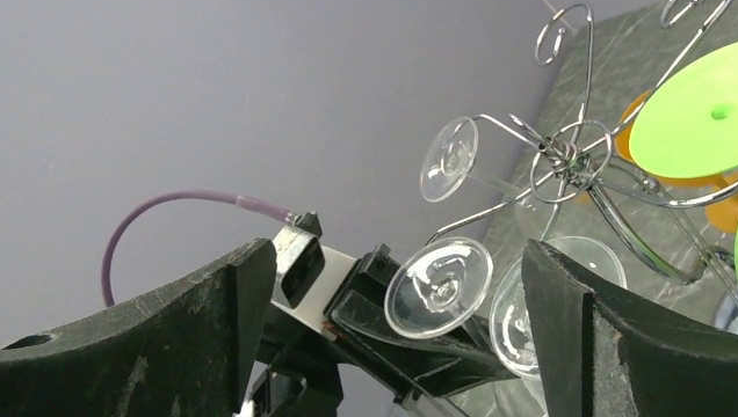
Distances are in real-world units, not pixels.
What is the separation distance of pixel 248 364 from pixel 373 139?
69.3 cm

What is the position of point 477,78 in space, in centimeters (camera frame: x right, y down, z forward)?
(19.2, -23.0, 86.7)

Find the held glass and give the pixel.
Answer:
(439, 286)

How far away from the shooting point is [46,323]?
2.210 ft

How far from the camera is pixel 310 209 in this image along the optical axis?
0.78m

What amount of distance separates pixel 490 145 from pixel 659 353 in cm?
84.9

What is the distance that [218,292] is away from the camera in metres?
0.11

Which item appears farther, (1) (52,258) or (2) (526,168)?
(2) (526,168)

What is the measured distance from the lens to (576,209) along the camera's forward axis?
27.95 inches

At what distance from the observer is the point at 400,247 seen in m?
0.84

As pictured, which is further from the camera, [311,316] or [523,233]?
[523,233]

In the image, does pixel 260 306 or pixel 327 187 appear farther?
pixel 327 187

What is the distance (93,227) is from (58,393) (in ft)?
2.27

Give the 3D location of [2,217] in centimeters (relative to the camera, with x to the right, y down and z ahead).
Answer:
(-43.9, 1.0, 64.7)

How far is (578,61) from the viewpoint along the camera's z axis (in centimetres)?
86.5

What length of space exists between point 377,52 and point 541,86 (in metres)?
0.33

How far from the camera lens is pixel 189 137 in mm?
712

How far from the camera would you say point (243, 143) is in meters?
0.74
